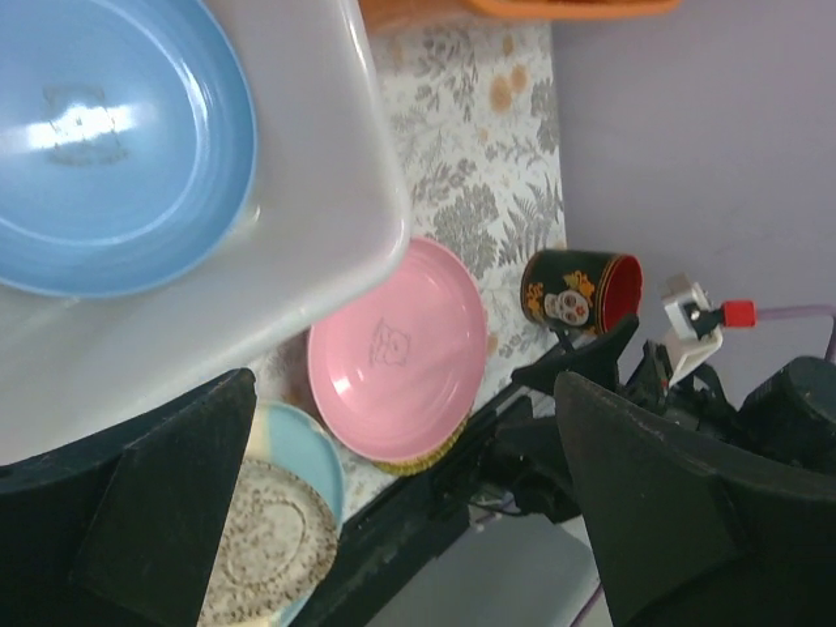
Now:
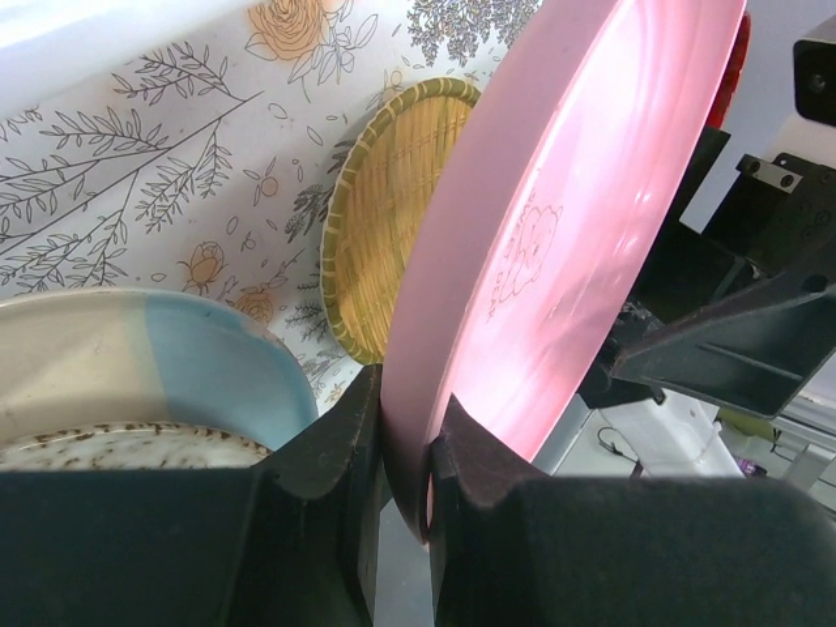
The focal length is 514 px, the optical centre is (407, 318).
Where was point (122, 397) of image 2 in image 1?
[253, 452]
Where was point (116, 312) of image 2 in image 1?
[259, 411]
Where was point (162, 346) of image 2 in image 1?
[273, 430]
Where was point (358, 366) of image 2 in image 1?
[376, 472]
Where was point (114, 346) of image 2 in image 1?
[255, 427]
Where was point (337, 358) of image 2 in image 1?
[362, 464]
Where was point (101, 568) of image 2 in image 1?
on the gripper
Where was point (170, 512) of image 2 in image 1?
on the gripper
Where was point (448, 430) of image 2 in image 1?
on the gripper
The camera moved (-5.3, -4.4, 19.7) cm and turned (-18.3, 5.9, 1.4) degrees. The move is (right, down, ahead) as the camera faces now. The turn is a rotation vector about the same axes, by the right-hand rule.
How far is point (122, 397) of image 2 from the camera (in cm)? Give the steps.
Same point in image 1: (253, 452)
Lens distortion: small
Without the rotation = (253, 452) rotated by (18.3, -5.9, -1.4) degrees = (200, 291)
Disparity in y = 291 − 397 = -106 px
Pixels from centre = 291 − 318 = -27 px
Depth = (focal length × move down − pixels from centre × move ahead) / disparity = (514 × (-4.4) − (-27) × 19.7) / (-106) = (-2261.6 − (-531.9)) / (-106) = -1729.7 / (-106) = 16.3 cm
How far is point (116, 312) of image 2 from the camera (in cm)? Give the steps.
Same point in image 1: (259, 411)
Lens distortion: small
Without the rotation = (259, 411) rotated by (18.3, -5.9, -1.4) degrees = (201, 250)
Disparity in x = 201 − 116 = 85 px
Pixels from centre = 201 − 407 = -206 px
Depth = (focal length × move right − pixels from centre × move ahead) / disparity = (514 × (-5.3) − (-206) × 19.7) / 85 = (-2724.2 − (-4058.2)) / 85 = 1334 / 85 = 15.7 cm
